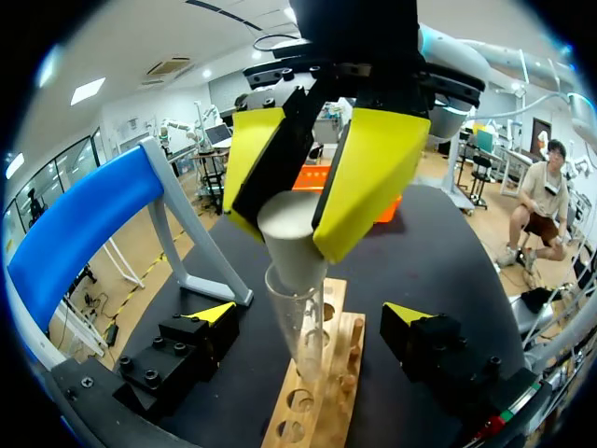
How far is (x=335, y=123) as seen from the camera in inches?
129.67

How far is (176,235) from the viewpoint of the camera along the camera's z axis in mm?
1904

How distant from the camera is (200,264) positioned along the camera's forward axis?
37.6cm

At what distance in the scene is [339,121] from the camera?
3.497 m

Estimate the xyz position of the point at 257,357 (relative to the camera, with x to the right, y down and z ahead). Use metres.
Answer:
(-0.067, 0.166, 0.221)

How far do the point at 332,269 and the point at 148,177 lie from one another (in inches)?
12.29

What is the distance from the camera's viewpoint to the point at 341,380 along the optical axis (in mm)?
177

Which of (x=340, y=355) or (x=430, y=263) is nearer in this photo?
(x=340, y=355)

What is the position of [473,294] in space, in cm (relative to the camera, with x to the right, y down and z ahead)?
(29.3, 10.8, 24.6)

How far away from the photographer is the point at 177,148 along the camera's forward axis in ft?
13.073

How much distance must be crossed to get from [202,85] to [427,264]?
22.240 ft

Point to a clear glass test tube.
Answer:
(296, 303)

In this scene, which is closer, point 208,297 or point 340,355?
point 340,355

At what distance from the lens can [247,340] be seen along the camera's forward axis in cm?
24.3

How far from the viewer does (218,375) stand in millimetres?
195

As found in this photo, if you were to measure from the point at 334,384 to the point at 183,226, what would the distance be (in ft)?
0.855

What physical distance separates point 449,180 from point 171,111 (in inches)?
232.37

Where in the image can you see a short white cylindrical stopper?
(290, 238)

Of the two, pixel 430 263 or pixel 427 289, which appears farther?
pixel 430 263
